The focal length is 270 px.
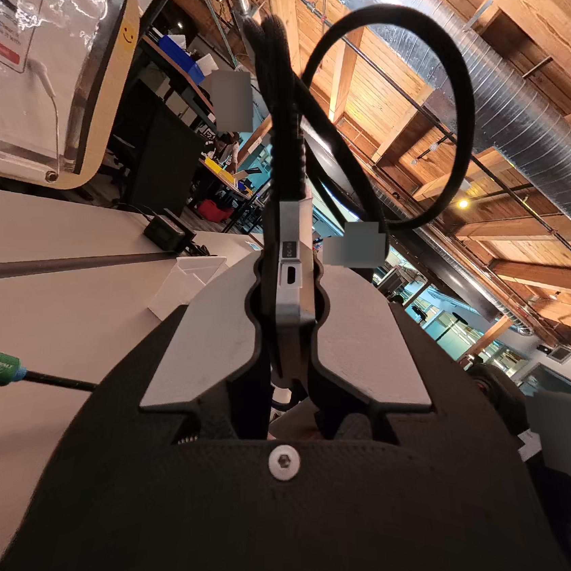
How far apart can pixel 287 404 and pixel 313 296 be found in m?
0.186

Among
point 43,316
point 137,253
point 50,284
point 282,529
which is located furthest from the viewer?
point 137,253

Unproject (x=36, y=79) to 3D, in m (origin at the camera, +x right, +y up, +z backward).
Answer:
(-0.214, 0.178, -0.234)

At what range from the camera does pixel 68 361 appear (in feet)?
0.975

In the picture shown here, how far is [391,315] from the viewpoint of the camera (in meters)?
0.088

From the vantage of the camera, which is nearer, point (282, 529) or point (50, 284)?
point (282, 529)

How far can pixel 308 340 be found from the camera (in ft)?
0.307

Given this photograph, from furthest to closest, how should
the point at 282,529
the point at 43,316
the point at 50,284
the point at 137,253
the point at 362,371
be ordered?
the point at 137,253 → the point at 50,284 → the point at 43,316 → the point at 362,371 → the point at 282,529

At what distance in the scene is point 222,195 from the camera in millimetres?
4915

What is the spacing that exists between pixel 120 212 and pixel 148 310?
0.354 metres

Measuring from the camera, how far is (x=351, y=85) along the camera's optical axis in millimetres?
4708

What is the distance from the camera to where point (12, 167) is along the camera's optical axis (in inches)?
9.09

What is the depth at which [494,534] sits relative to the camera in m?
0.043

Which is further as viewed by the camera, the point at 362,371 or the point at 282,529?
the point at 362,371

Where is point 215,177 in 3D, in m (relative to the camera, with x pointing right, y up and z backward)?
(-1.125, 1.755, -4.373)

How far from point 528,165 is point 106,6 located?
294.5 centimetres

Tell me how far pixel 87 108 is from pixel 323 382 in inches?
14.74

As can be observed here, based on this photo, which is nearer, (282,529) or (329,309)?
(282,529)

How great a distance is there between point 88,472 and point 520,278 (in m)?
6.482

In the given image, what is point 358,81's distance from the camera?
445.7cm

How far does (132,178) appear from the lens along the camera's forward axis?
85.4 centimetres

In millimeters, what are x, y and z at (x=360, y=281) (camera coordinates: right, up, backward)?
(29, 2, -103)

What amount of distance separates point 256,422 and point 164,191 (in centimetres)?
112.2
